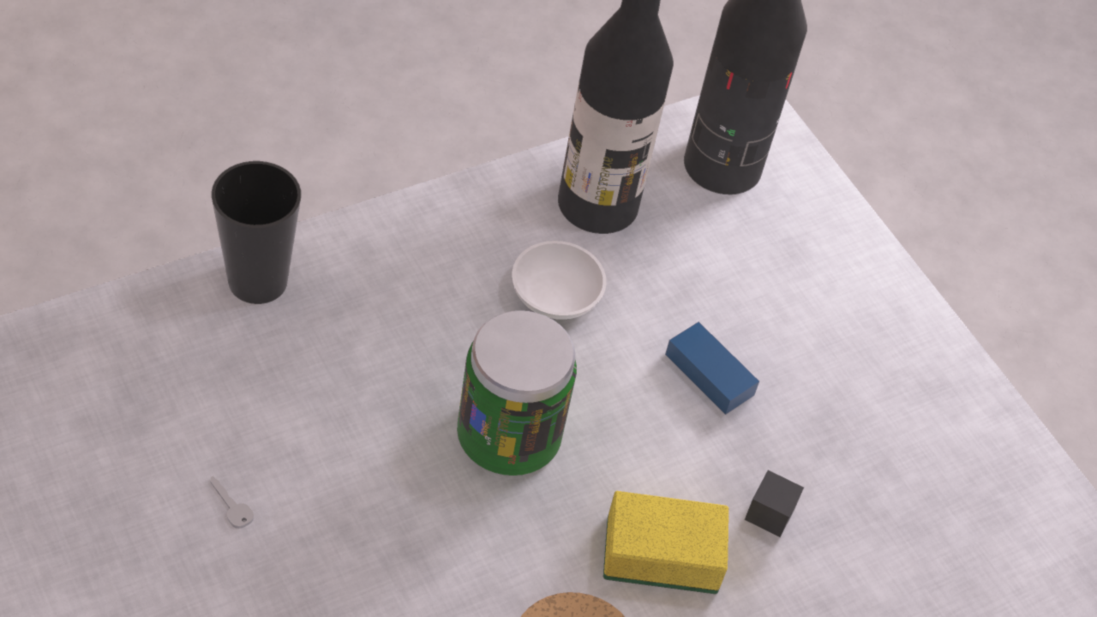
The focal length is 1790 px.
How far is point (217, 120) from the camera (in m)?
2.540
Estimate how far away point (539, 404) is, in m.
1.386
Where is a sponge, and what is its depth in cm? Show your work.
Pixel: (666, 542)
Opposite edges: (605, 534), (728, 550)
Apparent span = sqrt((728 - 605)^2 + (550 - 534)^2) = 124 px
Physical span: about 9.6 cm
Distance from the camera = focal length * physical span / apparent span = 1790 * 9.6 / 124 = 138.6 cm
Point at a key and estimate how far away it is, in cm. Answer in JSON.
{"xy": [235, 508], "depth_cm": 141.0}
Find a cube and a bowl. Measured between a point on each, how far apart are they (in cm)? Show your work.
Cube: pixel (774, 503), depth: about 143.8 cm
Bowl: pixel (559, 279), depth: about 159.0 cm
Offset across the image: about 25.0 cm
Depth offset = 159.0 - 143.8 = 15.2 cm
Straight-line distance = sqrt(offset across the image^2 + depth offset^2) = sqrt(25.0^2 + 15.2^2) = 29.3 cm
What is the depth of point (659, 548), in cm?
139.1
